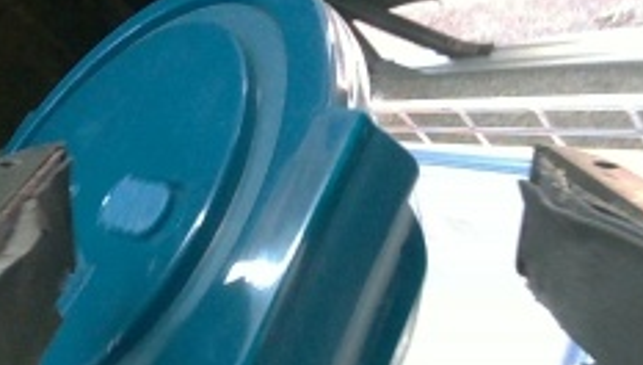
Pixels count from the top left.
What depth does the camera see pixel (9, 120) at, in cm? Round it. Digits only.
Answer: 109
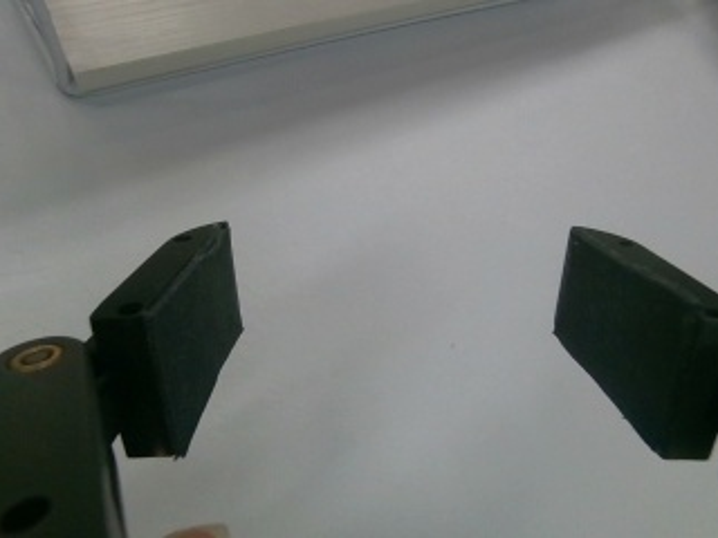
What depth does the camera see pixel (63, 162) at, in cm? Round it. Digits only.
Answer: 18
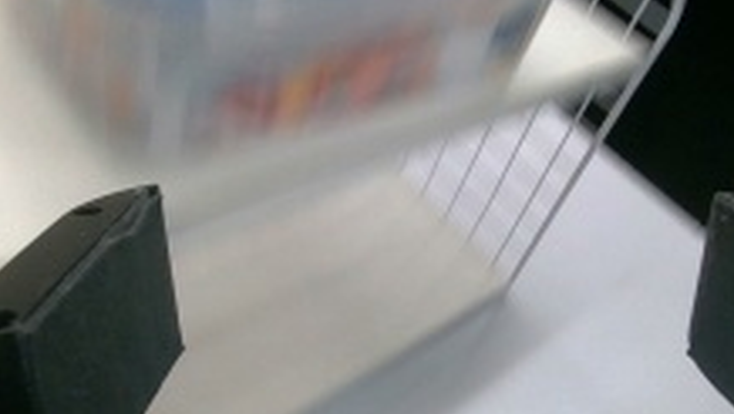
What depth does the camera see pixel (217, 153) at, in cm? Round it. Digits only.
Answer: 23
